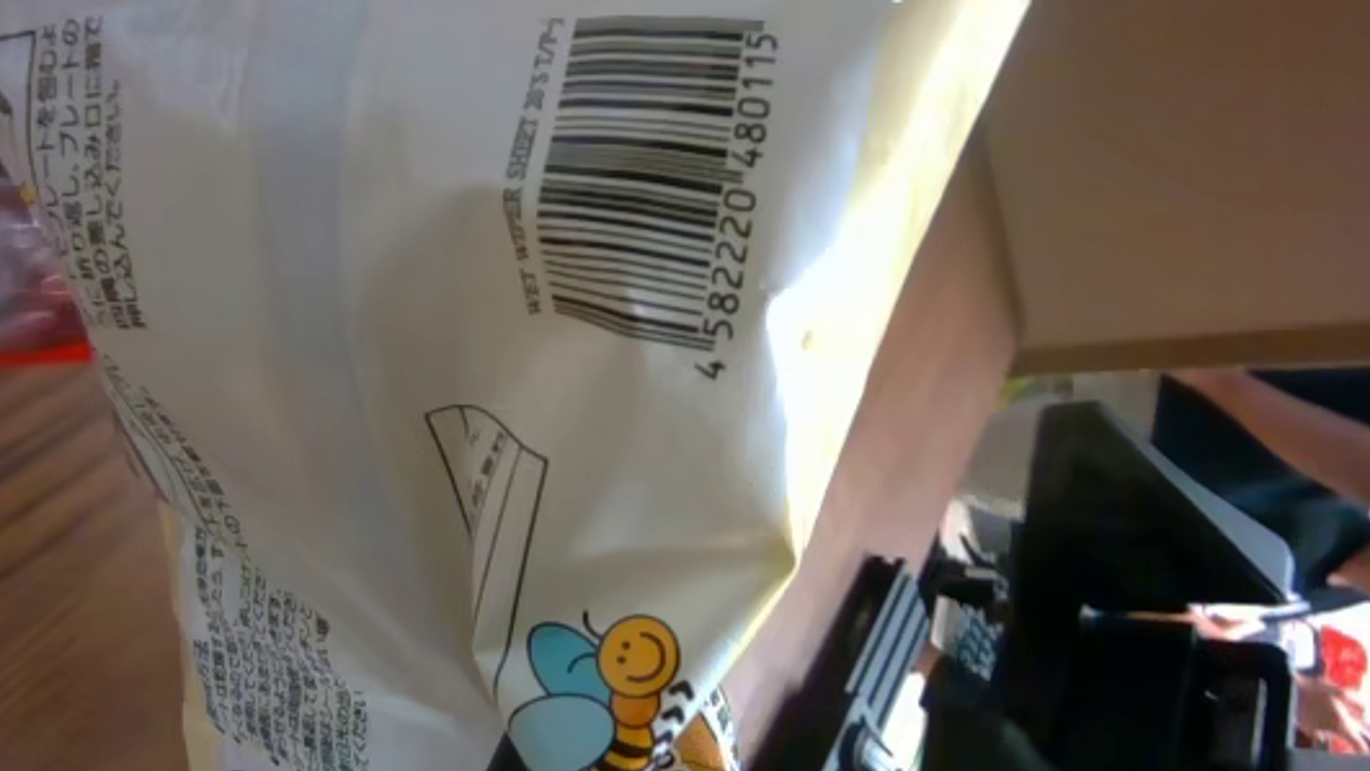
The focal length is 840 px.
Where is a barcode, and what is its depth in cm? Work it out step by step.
Position in the image: (638, 171)
Edge pixels: (547, 154), (728, 185)
Size in pixels = √((728 − 547)² + (185 − 154)²) = 184 px
Physical size ≈ 1.5 cm
Distance = focal length × physical size / size in pixels = 840 × 1.5 / 184 = 6.8 cm
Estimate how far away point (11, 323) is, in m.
0.16
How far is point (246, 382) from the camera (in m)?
0.09
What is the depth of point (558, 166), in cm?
6.7
